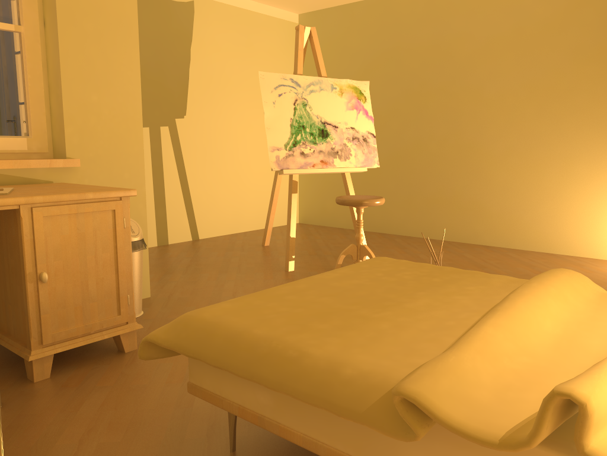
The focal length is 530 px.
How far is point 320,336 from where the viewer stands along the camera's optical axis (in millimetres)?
1325

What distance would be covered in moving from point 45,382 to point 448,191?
398cm

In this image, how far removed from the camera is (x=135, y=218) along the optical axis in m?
3.07

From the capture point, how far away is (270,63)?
5731mm

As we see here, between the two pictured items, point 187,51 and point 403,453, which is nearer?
point 403,453

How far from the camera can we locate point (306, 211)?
626 centimetres

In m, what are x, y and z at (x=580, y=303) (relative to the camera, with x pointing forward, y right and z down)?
(1.58, 0.83, 0.23)

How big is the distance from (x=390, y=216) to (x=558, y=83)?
1.99 metres

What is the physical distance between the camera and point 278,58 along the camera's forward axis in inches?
229

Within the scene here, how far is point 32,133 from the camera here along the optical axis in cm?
270

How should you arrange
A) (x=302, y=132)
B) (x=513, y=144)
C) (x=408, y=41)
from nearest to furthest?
(x=302, y=132), (x=513, y=144), (x=408, y=41)

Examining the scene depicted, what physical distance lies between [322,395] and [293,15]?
5.53 meters

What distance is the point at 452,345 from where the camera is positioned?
1144 mm

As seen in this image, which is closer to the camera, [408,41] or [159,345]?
[159,345]

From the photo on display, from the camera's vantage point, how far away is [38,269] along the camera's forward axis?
1990 mm

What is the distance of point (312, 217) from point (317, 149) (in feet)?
7.42

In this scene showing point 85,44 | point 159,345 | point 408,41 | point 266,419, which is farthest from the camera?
point 408,41

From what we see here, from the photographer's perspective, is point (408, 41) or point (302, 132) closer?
point (302, 132)

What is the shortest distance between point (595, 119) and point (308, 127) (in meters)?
2.30

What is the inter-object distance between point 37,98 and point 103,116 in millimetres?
327

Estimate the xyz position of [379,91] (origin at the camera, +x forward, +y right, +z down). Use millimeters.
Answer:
(5430, 781, -1411)

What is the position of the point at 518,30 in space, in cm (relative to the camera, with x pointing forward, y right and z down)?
(449, 183, -168)

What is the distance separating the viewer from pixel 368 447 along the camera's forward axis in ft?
3.79
